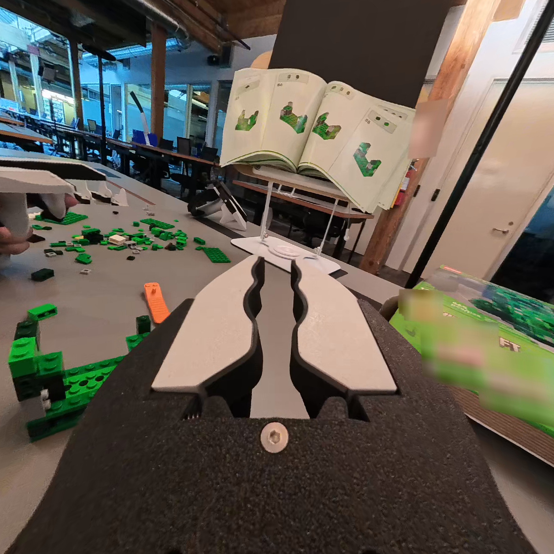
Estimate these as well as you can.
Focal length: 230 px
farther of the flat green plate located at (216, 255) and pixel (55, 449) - the flat green plate located at (216, 255)
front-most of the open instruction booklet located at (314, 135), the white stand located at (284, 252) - the open instruction booklet
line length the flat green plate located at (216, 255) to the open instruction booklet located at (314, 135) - 27.3 centimeters
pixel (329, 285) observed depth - 10.3 centimeters
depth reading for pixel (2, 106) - 433.8 centimeters
